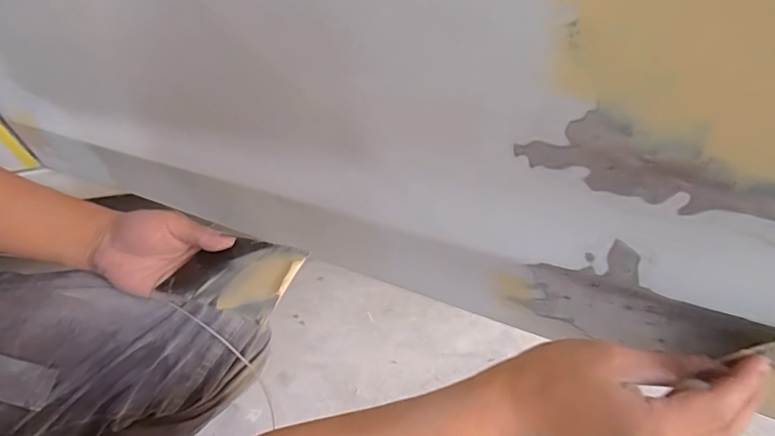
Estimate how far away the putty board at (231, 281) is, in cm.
41.8
